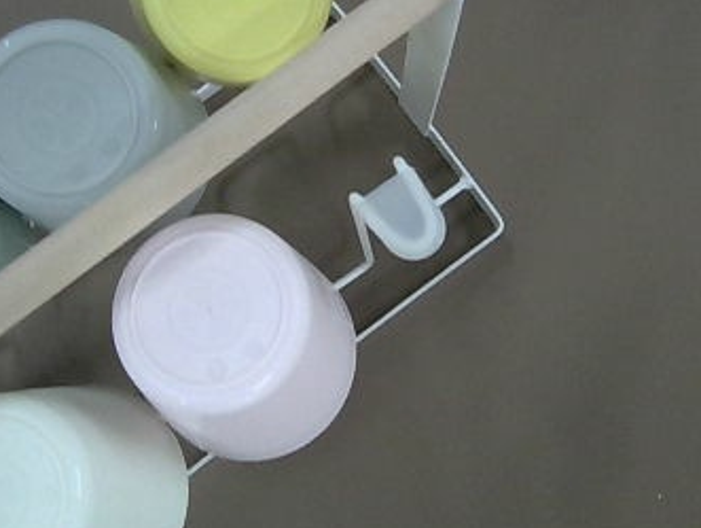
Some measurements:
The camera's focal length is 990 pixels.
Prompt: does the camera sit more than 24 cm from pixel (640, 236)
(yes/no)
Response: Yes.

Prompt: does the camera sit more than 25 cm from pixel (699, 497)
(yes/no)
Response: Yes.

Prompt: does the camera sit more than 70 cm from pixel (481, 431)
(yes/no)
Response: No.

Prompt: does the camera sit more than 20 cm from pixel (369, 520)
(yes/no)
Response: Yes.

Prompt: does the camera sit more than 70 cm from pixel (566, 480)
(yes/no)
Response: No.

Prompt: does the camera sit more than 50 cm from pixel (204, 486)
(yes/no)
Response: No.

